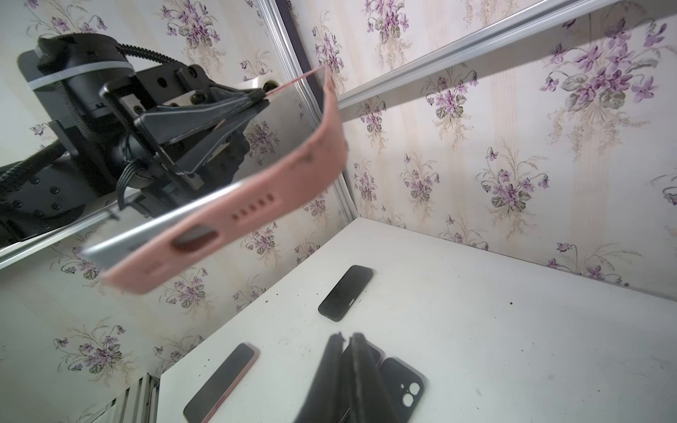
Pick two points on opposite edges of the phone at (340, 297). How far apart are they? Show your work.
Actual size ≈ 14.9 cm
Endpoints: (326, 317), (364, 267)
Apparent size = √((364 − 326)² + (317 − 267)²) = 63 px
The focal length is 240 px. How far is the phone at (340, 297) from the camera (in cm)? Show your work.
Distance from the camera = focal length × actual size / apparent size = 240 × 14.9 / 63 = 56.8 cm
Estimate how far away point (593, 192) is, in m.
0.375
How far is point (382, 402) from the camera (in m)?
0.060
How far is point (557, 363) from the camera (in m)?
0.316
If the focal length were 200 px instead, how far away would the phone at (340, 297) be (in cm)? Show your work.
Distance from the camera = focal length × actual size / apparent size = 200 × 14.9 / 63 = 47.3 cm
